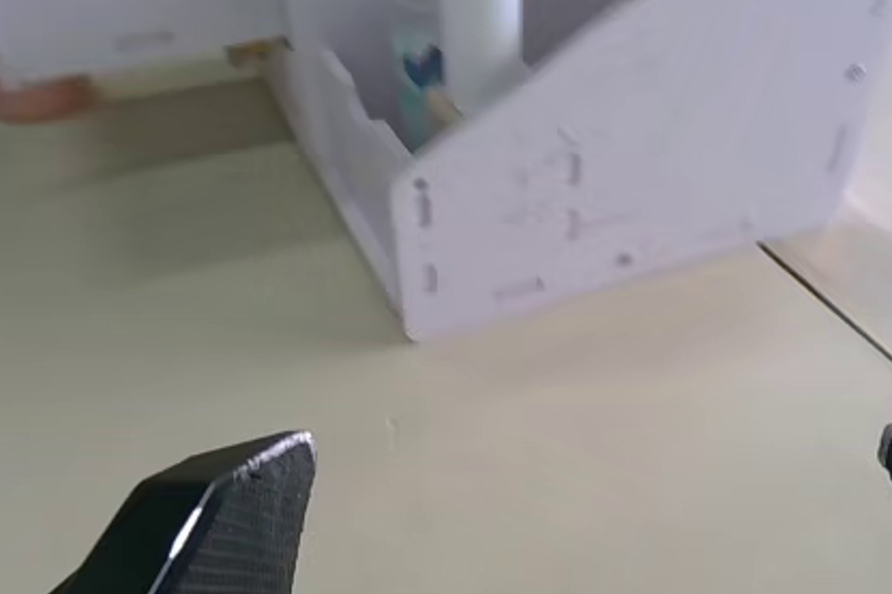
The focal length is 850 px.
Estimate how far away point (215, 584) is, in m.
0.07
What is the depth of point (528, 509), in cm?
24.5
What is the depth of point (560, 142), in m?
0.26
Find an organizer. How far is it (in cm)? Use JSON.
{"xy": [710, 18], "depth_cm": 25.8}
